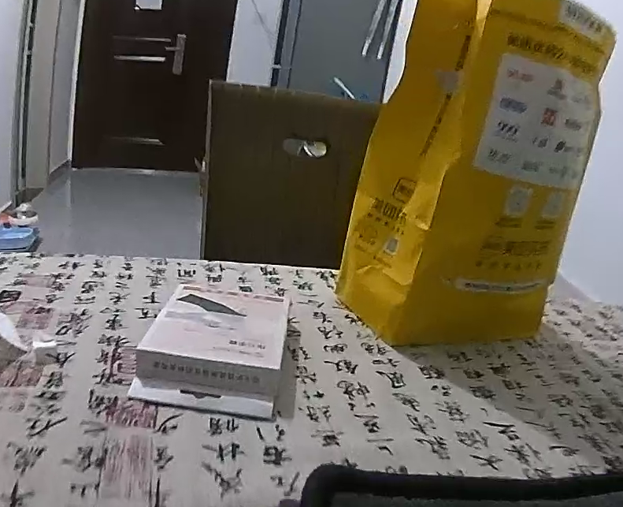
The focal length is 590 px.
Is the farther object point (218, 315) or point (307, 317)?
point (307, 317)

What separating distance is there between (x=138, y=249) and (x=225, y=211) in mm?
1830

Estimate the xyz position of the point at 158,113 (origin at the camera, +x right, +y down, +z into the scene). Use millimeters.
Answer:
(-1142, -1095, 4303)

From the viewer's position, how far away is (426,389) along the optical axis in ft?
1.373

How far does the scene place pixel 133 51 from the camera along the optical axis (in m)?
4.166

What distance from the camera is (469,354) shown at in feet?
1.605

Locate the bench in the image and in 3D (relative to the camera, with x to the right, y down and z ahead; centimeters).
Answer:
(17, 444), at (-16.4, 9.9, 28.5)

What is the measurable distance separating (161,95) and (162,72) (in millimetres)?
172

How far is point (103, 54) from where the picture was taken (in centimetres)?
414.0

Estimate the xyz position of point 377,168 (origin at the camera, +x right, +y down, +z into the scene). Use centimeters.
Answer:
(5.7, -7.6, 51.3)

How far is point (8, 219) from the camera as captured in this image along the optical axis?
2718mm

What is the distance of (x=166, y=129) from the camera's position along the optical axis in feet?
14.240

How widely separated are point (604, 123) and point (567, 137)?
3.387 ft

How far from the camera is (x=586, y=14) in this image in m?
0.390

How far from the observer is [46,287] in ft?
1.605

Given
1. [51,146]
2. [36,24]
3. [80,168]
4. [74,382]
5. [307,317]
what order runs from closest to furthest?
[74,382]
[307,317]
[36,24]
[51,146]
[80,168]

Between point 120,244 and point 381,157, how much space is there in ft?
8.497

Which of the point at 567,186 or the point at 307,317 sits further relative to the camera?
the point at 307,317
